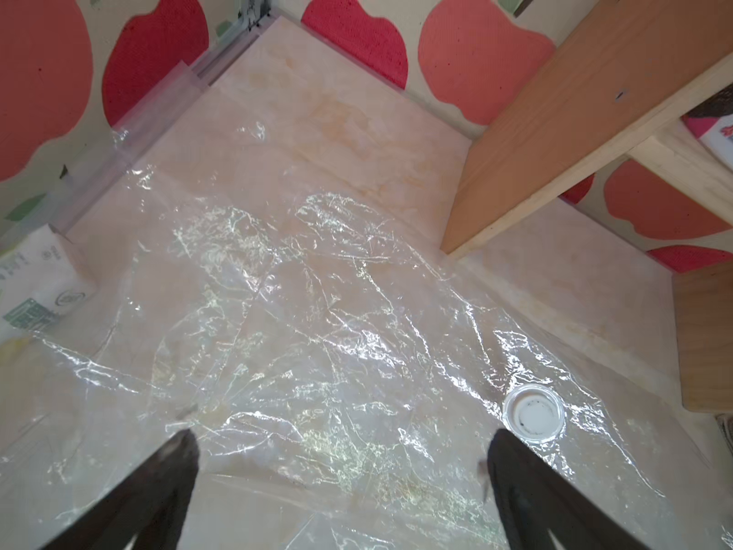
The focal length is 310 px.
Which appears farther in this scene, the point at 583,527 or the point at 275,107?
the point at 275,107

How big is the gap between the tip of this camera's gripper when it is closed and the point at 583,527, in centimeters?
5.8

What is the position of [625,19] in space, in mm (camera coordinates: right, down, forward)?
(202, -187, 251)

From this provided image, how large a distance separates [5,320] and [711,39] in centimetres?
44.4

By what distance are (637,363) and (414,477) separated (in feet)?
1.138

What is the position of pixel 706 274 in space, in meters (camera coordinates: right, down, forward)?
(0.494, -0.001, 0.480)

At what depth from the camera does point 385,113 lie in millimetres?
430

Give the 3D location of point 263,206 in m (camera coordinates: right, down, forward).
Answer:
(-0.112, -0.068, 0.323)

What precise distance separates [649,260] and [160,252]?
26.65 inches

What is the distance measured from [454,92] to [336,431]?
43.9 centimetres

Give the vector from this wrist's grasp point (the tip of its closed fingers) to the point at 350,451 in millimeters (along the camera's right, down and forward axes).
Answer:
(-10, 98, 181)

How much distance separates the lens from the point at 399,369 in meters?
0.316

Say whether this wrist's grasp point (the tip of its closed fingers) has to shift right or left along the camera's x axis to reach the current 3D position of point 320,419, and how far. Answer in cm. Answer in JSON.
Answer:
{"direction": "left", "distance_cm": 3.7}

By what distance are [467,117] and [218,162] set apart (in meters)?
0.353

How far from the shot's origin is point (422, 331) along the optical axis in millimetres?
338

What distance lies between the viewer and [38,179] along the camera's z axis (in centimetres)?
26.8

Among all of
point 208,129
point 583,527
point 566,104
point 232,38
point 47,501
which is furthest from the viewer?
point 232,38

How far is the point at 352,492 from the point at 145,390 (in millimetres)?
190

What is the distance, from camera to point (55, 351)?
22.6 centimetres

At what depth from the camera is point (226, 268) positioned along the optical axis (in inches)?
11.40

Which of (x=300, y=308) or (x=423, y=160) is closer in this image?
(x=300, y=308)

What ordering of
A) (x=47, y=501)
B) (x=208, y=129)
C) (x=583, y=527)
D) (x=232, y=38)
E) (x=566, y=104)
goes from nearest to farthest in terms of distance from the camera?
(x=583, y=527) → (x=47, y=501) → (x=566, y=104) → (x=208, y=129) → (x=232, y=38)

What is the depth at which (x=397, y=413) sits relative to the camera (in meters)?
0.301

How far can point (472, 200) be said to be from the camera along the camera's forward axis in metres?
0.362

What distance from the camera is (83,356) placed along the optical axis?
0.760ft

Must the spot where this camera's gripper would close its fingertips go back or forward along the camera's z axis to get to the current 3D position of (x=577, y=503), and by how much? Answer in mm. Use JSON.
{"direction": "back", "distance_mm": 26}
